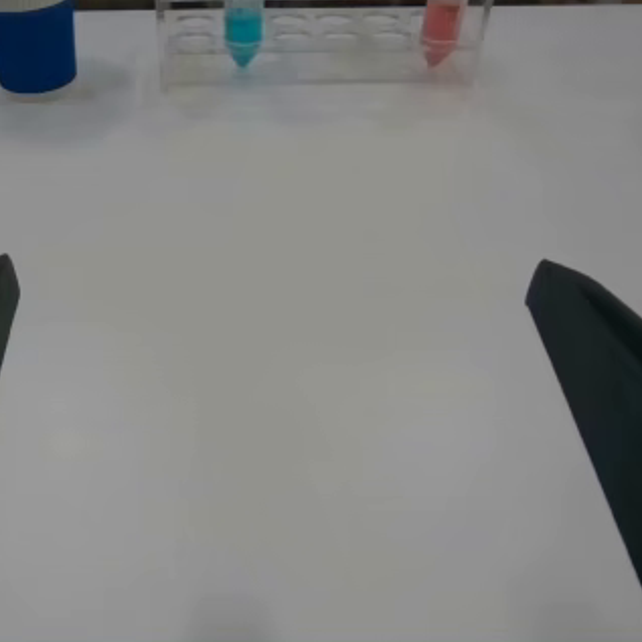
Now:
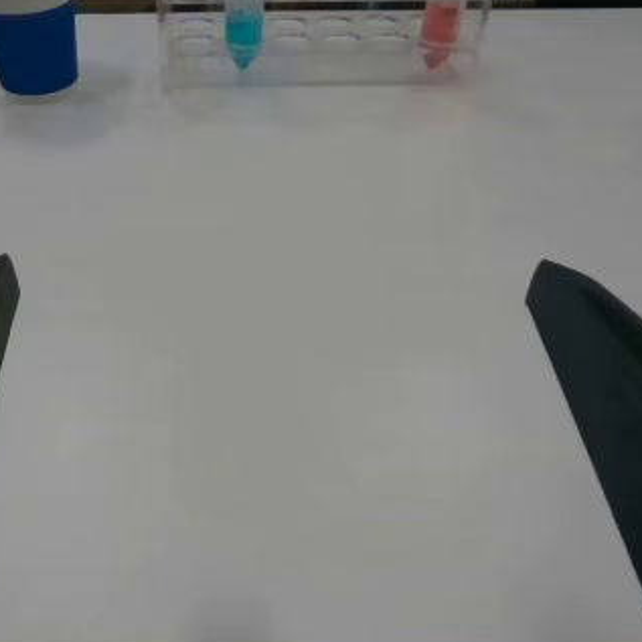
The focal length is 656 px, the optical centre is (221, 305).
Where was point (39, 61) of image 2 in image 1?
[37, 59]
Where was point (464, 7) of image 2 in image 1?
[466, 4]
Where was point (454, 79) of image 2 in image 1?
[456, 77]
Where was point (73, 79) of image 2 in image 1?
[72, 78]
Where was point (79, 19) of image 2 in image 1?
[78, 16]
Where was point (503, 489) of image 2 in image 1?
[504, 490]
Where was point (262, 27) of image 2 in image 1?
[262, 24]
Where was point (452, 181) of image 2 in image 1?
[453, 179]
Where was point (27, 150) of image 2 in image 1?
[25, 148]
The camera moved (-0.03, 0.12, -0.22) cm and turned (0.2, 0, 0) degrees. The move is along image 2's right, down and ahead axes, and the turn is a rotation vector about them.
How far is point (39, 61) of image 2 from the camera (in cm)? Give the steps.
Same point in image 1: (37, 59)
Lens distortion: small
Corrected for the turn = (37, 59) rotated by (-0.2, 0, 0) degrees = (37, 62)
Parallax in x = 37 - 39 = -2 px, too small to triangulate
Depth by eye ≈ 45.9 cm
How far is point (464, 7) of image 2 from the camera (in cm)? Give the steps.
Same point in image 1: (466, 4)
Lens distortion: small
Corrected for the turn = (466, 4) rotated by (-0.2, 0, 0) degrees = (466, 7)
Parallax in x = 466 - 464 = 2 px, too small to triangulate
Depth by eye ≈ 48.0 cm
